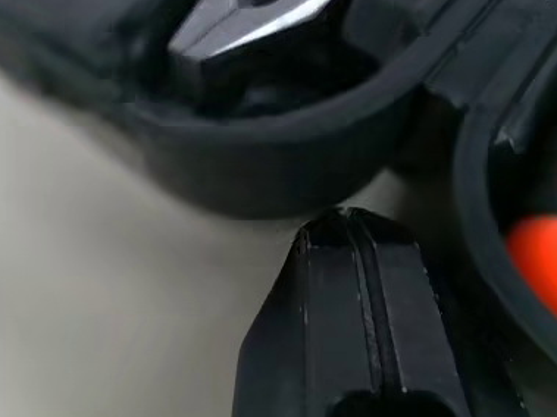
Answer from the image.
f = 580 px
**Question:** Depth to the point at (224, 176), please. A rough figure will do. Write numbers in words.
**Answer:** Seven centimetres.

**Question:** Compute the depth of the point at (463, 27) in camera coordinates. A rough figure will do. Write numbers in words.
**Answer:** Eight centimetres.

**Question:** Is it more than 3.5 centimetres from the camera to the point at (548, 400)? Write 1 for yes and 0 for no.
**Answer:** 1

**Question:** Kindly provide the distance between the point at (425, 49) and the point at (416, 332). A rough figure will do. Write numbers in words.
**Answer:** Four centimetres.

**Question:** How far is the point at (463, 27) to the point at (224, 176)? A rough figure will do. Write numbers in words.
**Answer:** Four centimetres.

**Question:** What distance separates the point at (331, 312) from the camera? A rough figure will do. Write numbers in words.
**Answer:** Six centimetres.

